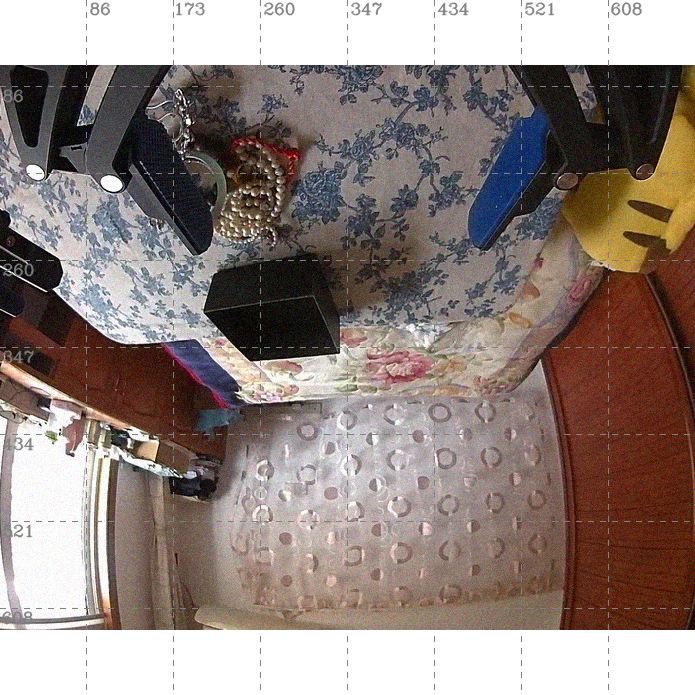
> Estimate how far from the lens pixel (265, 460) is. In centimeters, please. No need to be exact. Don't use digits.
two hundred thirteen centimetres
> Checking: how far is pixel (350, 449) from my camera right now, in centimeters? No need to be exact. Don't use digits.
two hundred twelve centimetres
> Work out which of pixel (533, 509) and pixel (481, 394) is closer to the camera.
pixel (481, 394)
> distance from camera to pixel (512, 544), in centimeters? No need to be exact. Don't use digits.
one hundred sixty-one centimetres
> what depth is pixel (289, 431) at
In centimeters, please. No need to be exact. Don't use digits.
two hundred twenty-one centimetres
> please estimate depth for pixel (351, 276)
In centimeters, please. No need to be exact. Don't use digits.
thirty-six centimetres
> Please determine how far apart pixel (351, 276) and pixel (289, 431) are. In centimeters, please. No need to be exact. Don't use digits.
two hundred two centimetres
